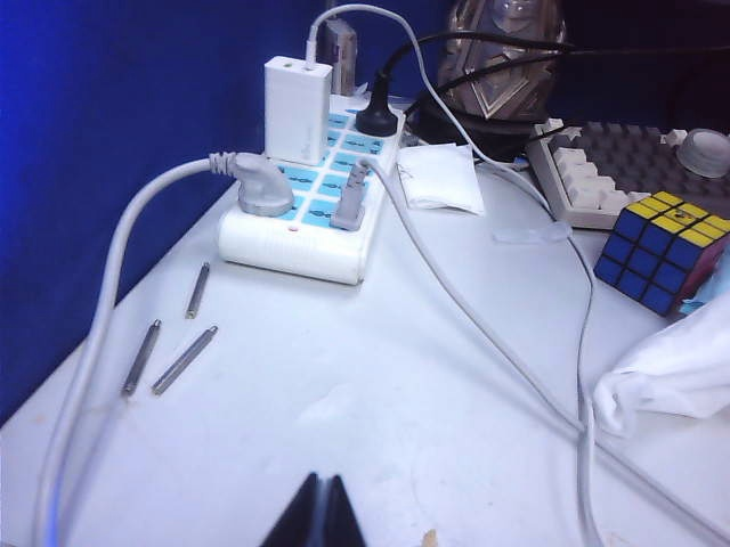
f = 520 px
depth of the white power strip at x=302, y=217
A: 227 millimetres B: 154 millimetres C: 105 millimetres D: 334 millimetres
D
How far away from the viewer does the puzzle cube at x=665, y=251 sit?
A: 187 millimetres B: 334 millimetres
B
How far off is the spot at pixel x=554, y=26 from whoever took this picture?
A: 702 millimetres B: 469 millimetres C: 1051 millimetres
B
Estimate the camera's range to the spot at pixel x=83, y=101.
A: 108 millimetres B: 238 millimetres
B
For the spot at pixel x=124, y=57 and the spot at pixel x=210, y=52, which is farther from the camera?
A: the spot at pixel x=210, y=52 B: the spot at pixel x=124, y=57
A
